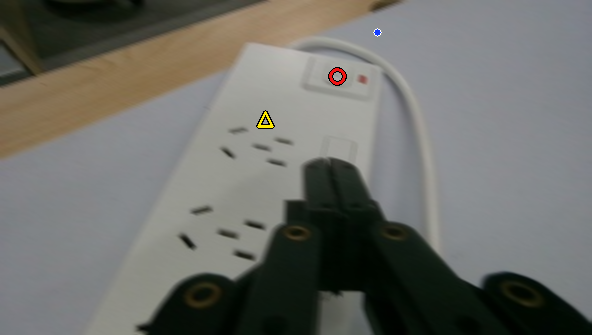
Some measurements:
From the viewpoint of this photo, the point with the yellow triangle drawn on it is 15.3 cm away.
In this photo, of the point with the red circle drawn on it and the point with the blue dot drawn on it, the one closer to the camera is the point with the red circle drawn on it.
